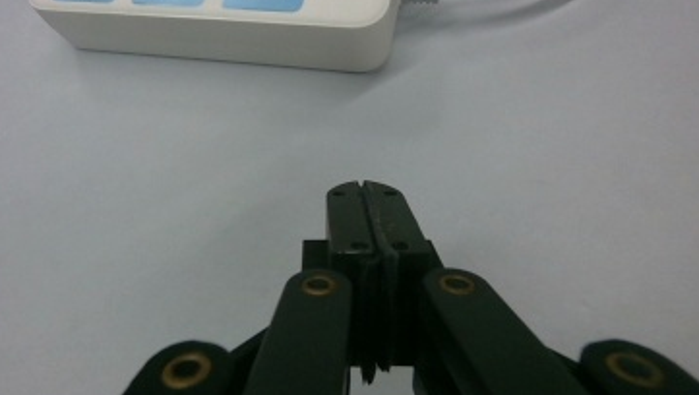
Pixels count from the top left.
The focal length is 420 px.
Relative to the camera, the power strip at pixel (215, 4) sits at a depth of 16.5 cm.
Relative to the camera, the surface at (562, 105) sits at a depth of 16.9 cm.
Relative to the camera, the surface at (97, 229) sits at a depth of 16.7 cm.
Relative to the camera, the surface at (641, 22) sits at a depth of 18.0 cm.
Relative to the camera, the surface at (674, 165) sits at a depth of 15.7 cm.
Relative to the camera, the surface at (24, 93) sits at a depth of 19.9 cm.
